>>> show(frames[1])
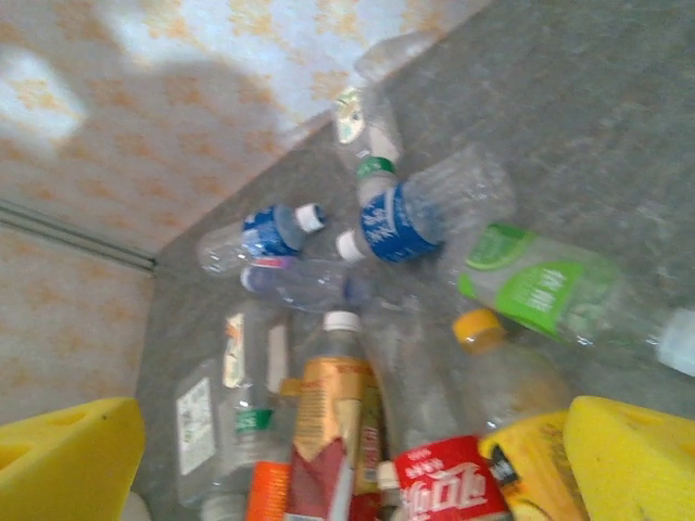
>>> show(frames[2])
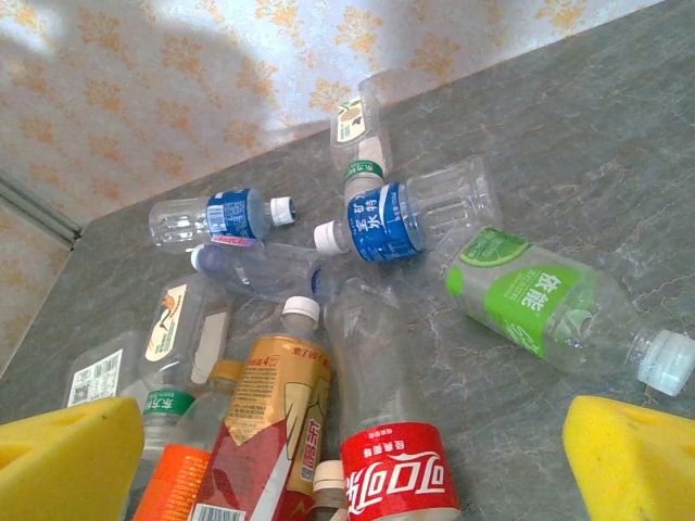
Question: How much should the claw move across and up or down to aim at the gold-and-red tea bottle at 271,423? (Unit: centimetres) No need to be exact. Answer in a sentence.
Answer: To aim the arm at the gold-and-red tea bottle at 271,423, jog it 5 cm left and 14 cm down.

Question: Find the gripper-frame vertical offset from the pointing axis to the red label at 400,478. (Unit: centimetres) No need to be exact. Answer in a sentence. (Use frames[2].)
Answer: The up/down move of the end effector in its own frame that lines it up with the red label at 400,478 is 13 cm down.

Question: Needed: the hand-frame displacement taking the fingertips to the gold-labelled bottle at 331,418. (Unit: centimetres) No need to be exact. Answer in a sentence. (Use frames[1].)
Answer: Expressed in the hand's own frame, the displacement to the gold-labelled bottle at 331,418 is 2 cm left, 18 cm down and 16 cm forward.

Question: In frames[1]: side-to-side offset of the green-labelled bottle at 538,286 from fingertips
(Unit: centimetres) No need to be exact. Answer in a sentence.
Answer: The left/right displacement of the green-labelled bottle at 538,286 relative to the tool tip is 11 cm right.

